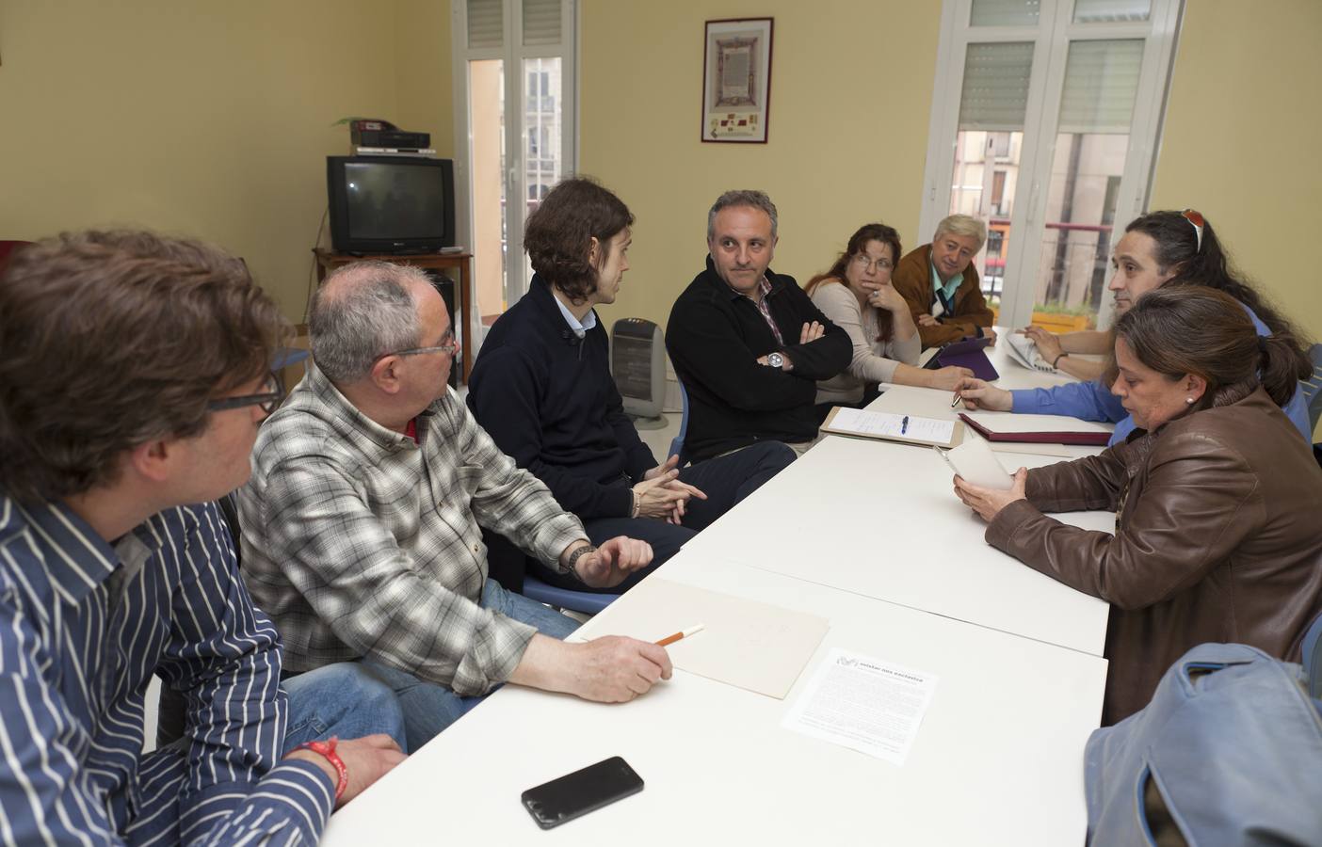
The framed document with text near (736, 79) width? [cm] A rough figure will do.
Probably around 27 centimetres.
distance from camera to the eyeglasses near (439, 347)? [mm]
It's about 1564 millimetres away.
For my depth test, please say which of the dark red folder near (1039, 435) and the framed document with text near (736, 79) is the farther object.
Probably the framed document with text.
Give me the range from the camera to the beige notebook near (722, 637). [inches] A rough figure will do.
Its depth is about 56 inches.
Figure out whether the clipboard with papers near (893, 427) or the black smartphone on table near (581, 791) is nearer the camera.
The black smartphone on table is closer to the camera.
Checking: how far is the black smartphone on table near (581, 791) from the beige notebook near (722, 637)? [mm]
Around 331 millimetres, point to point.
